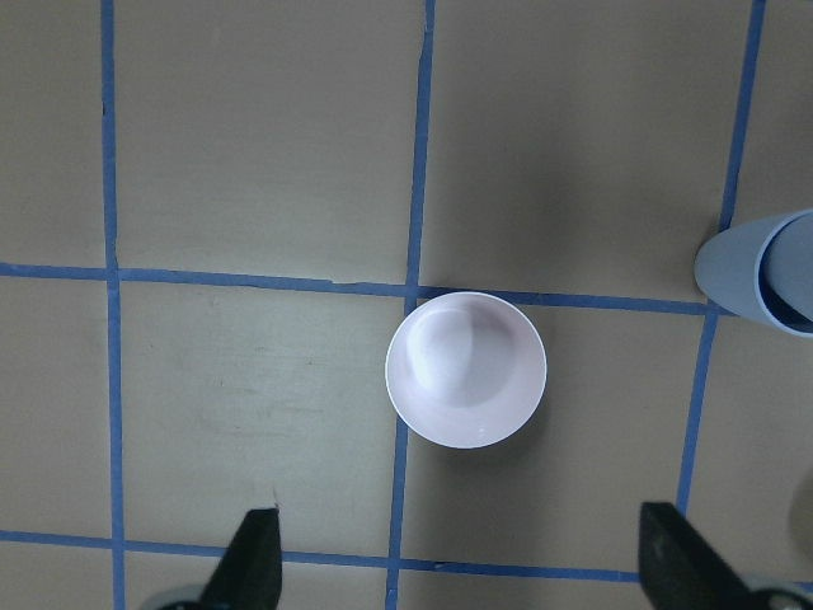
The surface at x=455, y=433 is 3 cm above the table.
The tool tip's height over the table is 32 cm.
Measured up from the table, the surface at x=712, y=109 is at 0 cm.
